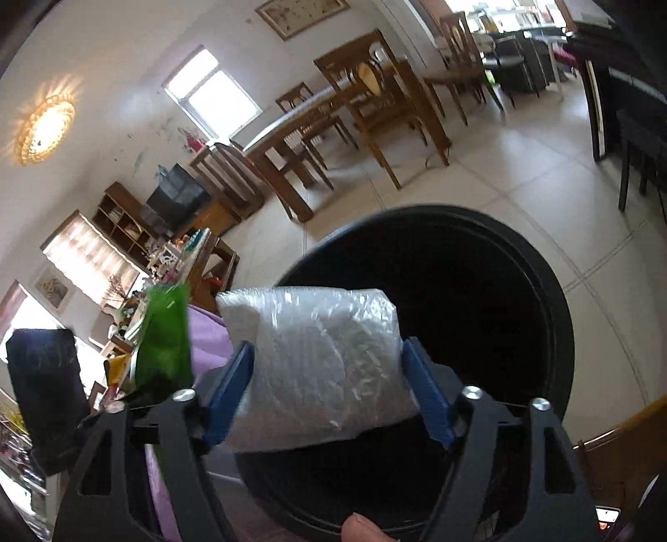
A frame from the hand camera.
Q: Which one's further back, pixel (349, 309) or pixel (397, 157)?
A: Pixel (397, 157)
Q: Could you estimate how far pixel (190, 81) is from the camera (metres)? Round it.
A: 2.2 m
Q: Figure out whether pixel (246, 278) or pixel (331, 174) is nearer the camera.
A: Pixel (246, 278)
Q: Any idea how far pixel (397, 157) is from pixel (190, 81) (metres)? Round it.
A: 2.9 m
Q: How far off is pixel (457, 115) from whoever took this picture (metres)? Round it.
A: 1.8 m
